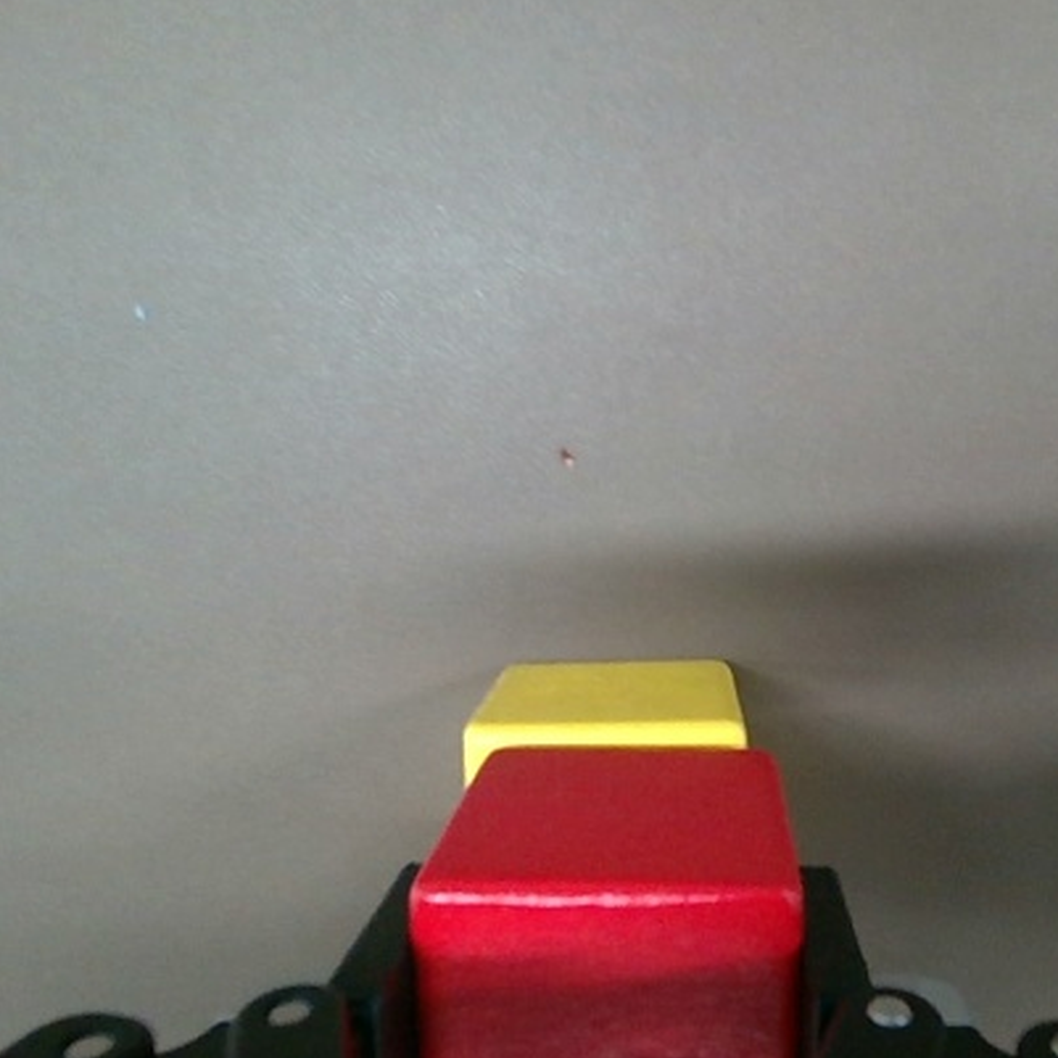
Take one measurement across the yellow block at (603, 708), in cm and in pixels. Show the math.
Actual size: about 5.3 cm
Edge pixels: (464, 726), (737, 692)
Size in the image = sqrt((737 - 464)^2 + (726 - 692)^2) = 275 px
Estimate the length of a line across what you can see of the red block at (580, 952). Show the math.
Actual size: about 4.9 cm
Edge pixels: (412, 952), (800, 952)
Size in the image = 800 - 412 = 388 px
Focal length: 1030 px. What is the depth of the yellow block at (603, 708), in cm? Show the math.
Depth = focal length * actual size / size in the image = 1030 * 5.3 / 275 = 19.9 cm
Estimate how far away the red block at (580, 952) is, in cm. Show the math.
Depth = focal length * actual size / size in the image = 1030 * 4.9 / 388 = 13.0 cm
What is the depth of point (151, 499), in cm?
22.0
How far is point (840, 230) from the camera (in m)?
0.216
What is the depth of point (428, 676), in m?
0.225
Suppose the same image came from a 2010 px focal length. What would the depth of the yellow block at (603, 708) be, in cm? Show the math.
Depth = focal length * actual size / size in the image = 2010 * 5.3 / 275 = 38.7 cm
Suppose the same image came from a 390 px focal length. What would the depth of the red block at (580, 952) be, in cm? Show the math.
Depth = focal length * actual size / size in the image = 390 * 4.9 / 388 = 4.9 cm
